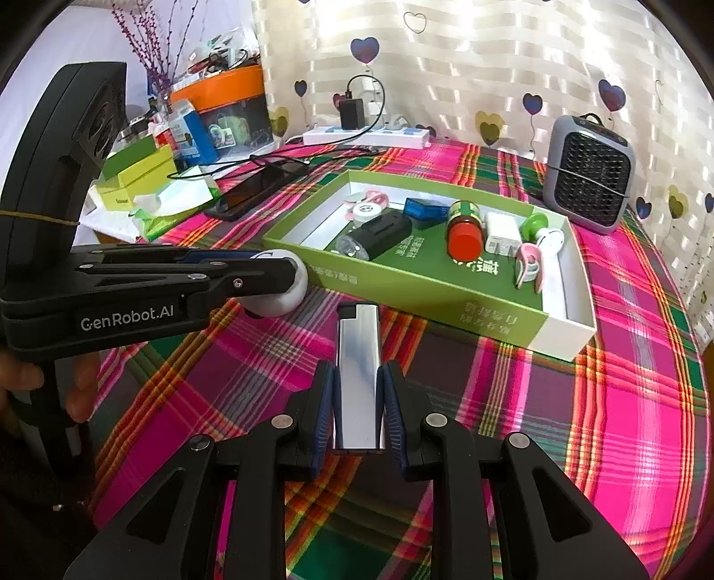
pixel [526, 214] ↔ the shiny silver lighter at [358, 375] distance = 23 centimeters
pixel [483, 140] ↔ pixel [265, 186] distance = 43 centimeters
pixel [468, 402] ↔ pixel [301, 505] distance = 10 centimeters
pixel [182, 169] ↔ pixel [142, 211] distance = 37 centimeters
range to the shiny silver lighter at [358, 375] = 12 centimeters
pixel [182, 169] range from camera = 55 centimeters
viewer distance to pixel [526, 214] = 22 centimeters
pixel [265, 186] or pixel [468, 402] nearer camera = pixel [468, 402]
